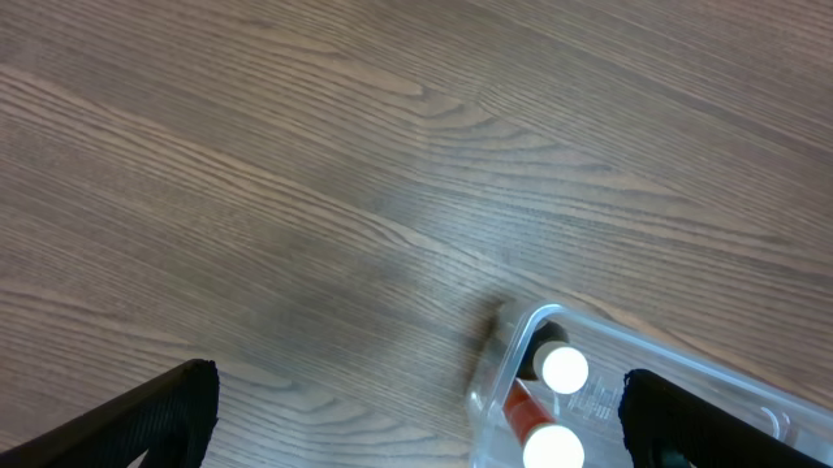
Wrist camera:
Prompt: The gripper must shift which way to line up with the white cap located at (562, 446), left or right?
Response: Right.

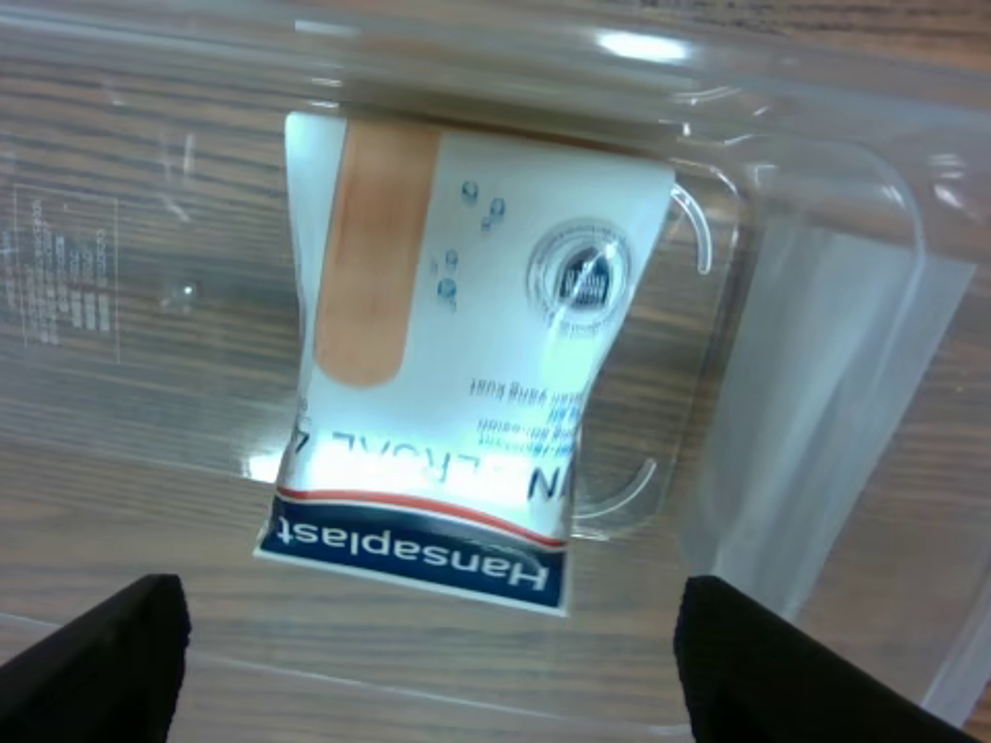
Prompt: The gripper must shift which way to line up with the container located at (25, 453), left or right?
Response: Left.

